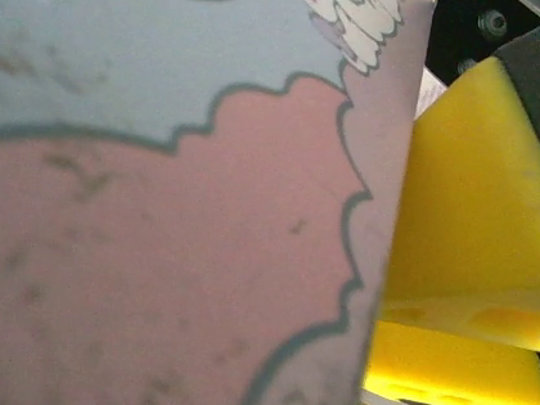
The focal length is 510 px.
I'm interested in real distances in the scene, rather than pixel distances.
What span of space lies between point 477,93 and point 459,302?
0.027m

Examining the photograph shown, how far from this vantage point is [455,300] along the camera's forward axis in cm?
6.1

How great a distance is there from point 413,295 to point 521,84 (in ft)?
0.099

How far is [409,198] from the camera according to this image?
0.070m

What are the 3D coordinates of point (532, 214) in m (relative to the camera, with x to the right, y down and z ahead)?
(0.030, 0.001, 0.056)

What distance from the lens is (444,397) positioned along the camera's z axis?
0.116 m

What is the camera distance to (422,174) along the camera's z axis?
0.069m

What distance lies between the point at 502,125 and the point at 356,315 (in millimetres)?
30

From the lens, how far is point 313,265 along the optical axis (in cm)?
5.3

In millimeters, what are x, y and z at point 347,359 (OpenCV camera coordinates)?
(8, 16, 51)

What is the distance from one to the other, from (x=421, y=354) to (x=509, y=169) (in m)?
0.069

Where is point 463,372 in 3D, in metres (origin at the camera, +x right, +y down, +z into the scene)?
(0.045, 0.040, 0.114)

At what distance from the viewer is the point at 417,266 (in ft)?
0.215

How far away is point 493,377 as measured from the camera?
11.4 centimetres

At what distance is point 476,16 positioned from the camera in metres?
0.148

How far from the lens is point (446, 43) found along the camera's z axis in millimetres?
162
